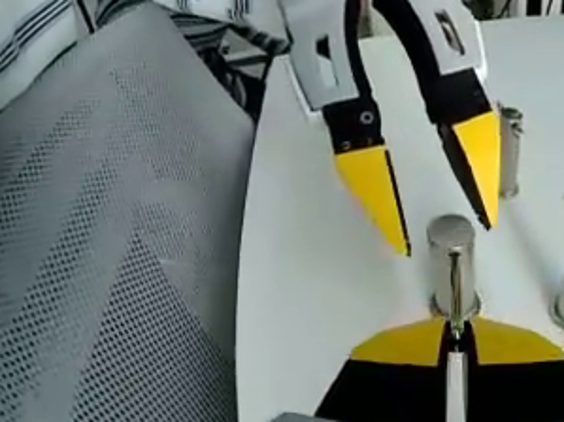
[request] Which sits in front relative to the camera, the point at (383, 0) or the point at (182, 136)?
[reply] the point at (383, 0)
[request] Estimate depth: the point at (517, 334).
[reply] 3.6 in
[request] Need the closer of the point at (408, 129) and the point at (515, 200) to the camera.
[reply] the point at (515, 200)
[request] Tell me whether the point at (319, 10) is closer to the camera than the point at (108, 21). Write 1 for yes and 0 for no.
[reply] 1
